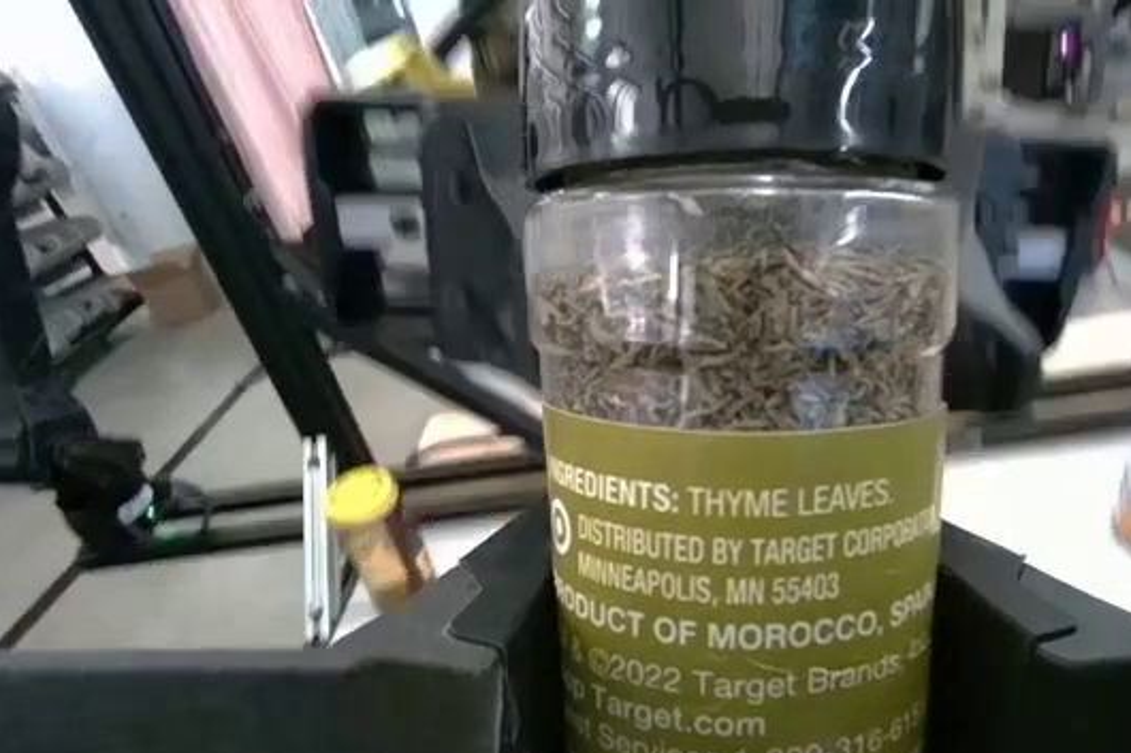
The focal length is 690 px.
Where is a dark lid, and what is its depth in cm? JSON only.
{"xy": [666, 77], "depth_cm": 6.1}
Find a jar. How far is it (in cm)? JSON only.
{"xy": [745, 286], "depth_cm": 6.0}
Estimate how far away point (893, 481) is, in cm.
6.4
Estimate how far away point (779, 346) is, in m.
0.06
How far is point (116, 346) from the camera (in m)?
3.19
